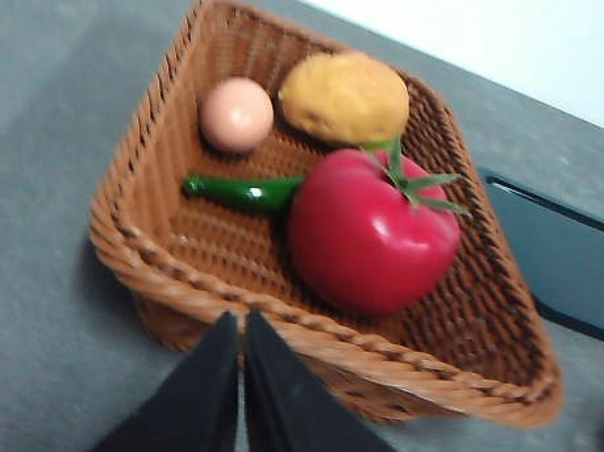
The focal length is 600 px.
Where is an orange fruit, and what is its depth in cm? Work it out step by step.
Pixel: (344, 96)
Edge pixels: (278, 91), (409, 105)
Size in pixels = sqrt((409 - 278)^2 + (105 - 91)^2) = 132 px
Actual size: about 8.9 cm
Distance from the camera = focal length * actual size / size in pixels = 600 * 8.9 / 132 = 40.5 cm
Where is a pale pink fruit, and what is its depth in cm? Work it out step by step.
Pixel: (238, 116)
Edge pixels: (237, 78), (237, 154)
Size in pixels = 154 - 78 = 76 px
Actual size: about 4.6 cm
Distance from the camera = focal length * actual size / size in pixels = 600 * 4.6 / 76 = 36.3 cm
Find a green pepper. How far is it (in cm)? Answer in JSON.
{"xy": [244, 191], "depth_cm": 31.5}
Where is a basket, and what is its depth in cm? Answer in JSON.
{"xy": [205, 248], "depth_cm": 29.5}
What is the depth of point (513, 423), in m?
0.213
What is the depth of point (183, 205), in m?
0.313
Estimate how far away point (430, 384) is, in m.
0.208
